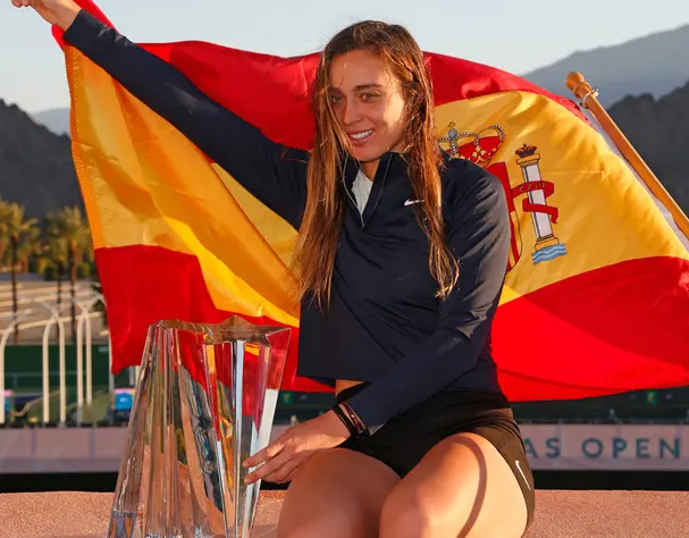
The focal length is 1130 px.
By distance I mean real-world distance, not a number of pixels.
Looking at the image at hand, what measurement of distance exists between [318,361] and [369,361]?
6.8 inches

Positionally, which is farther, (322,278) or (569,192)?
(569,192)

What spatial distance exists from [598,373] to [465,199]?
143 centimetres

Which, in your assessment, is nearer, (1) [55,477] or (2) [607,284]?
(2) [607,284]

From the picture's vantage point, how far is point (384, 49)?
2.82 meters

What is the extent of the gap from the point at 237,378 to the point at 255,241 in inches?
46.3

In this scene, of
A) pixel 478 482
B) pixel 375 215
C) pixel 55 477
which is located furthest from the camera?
pixel 55 477

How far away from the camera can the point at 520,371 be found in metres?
4.04

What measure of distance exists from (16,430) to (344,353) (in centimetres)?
1620

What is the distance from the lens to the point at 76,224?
69.6 metres

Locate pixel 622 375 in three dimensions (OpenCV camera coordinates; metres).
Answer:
(0.97, 0.37, 3.96)

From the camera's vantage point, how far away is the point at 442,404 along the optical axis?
8.91ft

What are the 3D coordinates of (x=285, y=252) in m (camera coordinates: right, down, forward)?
(-0.21, -0.06, 4.07)

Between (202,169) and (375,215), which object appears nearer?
(375,215)

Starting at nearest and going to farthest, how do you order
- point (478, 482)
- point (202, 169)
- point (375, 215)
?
point (478, 482)
point (375, 215)
point (202, 169)

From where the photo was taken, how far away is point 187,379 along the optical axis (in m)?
2.90

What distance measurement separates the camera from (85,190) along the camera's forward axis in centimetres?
400

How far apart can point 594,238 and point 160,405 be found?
74.7 inches

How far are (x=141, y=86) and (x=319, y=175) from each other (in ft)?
2.85

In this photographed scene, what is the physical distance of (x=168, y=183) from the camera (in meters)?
3.97

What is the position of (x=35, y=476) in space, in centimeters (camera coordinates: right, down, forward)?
(-502, 337, 1859)

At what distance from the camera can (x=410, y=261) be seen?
9.13 ft

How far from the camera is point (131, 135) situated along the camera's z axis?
3.96m
